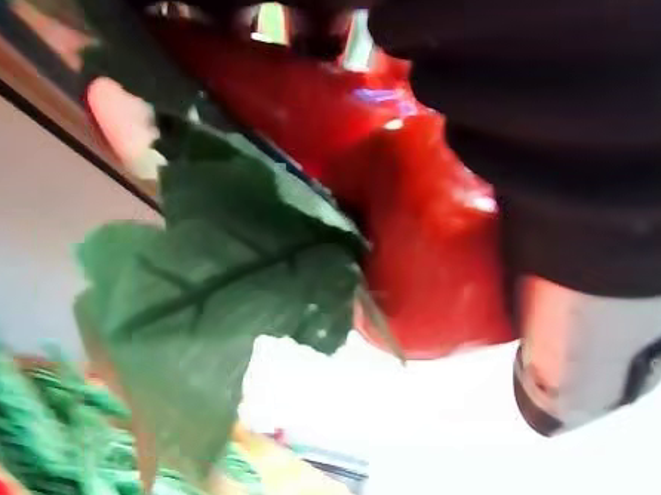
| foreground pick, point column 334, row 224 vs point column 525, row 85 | point column 525, row 85 |
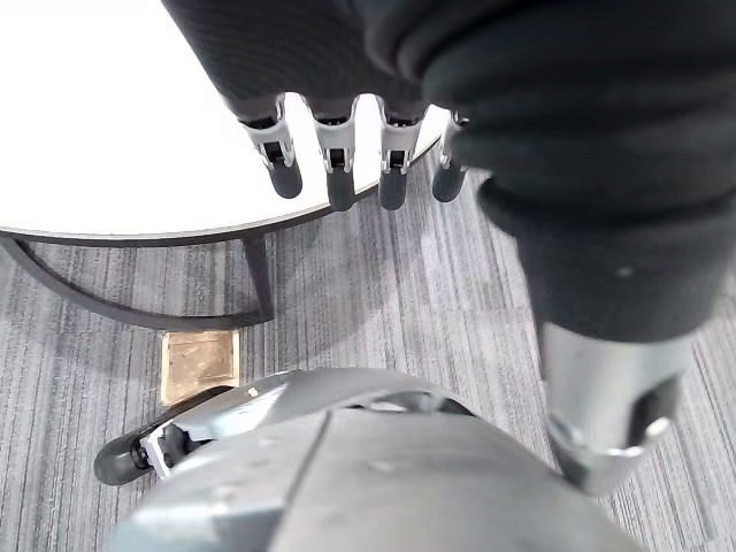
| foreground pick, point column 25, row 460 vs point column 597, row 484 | point column 597, row 484 |
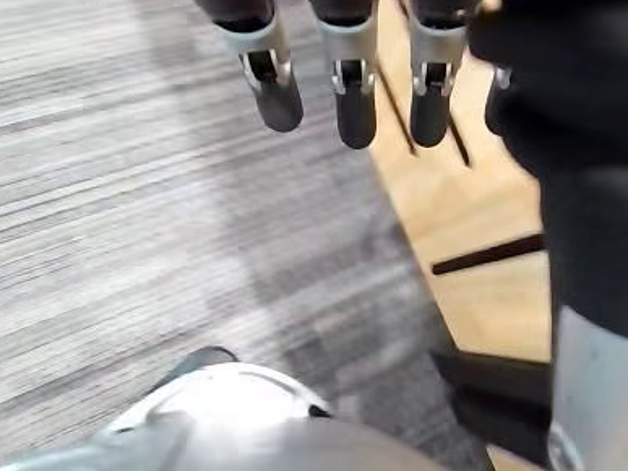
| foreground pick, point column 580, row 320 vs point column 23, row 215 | point column 580, row 320 |
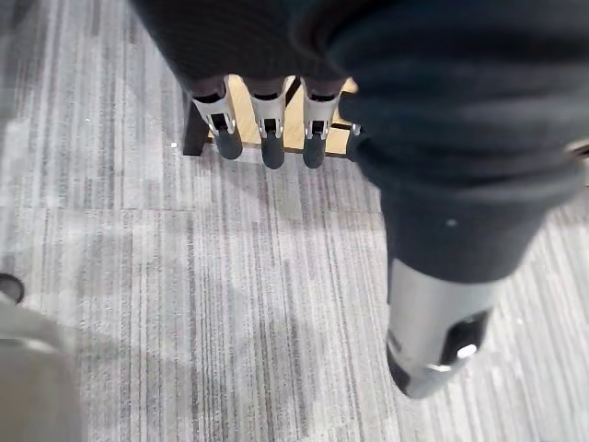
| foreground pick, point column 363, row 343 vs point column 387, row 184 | point column 387, row 184 |
